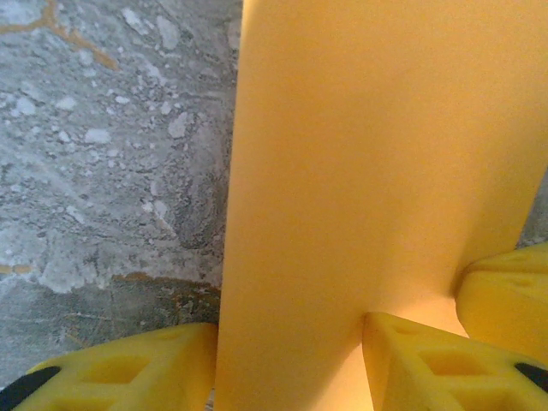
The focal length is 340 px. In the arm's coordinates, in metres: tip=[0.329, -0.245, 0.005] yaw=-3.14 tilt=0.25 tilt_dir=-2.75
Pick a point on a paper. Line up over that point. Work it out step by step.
Paper: at (342, 155)
Where the gripper would land: (282, 332)
Gap right in the picture ~ 0.013 m
Gap up in the picture ~ 0.049 m
Picture right, in the arm's axes = (cos(yaw), sin(yaw)) = (cos(-3.14), sin(-3.14)) = (-1.000, -0.002)
Picture up, in the arm's axes = (-sin(yaw), cos(yaw)) = (0.002, -1.000)
Move = gap right * picture right + gap up * picture up = 0.013 * (-1.000, -0.002) + 0.049 * (0.002, -1.000) = (-0.013, -0.049) m
New position = tip + move = (0.329, -0.245) + (-0.013, -0.049) = (0.316, -0.294) m
Distance to move = sqrt((-0.013)**2 + (-0.049)**2) = 0.051 m
Lined up before moving (within 0.02 m)? 0.051 >= 0.02, so no
